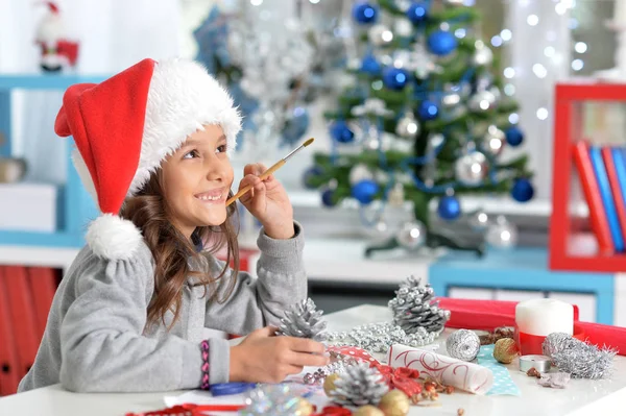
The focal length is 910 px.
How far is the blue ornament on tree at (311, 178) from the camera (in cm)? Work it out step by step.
Edges: (311, 165), (311, 188)
Physical span ≈ 7.5 cm
Apparent span = 188 - 165 = 23 px
Depth = focal length * physical span / apparent span = 910 * 7.5 / 23 = 296.7 cm
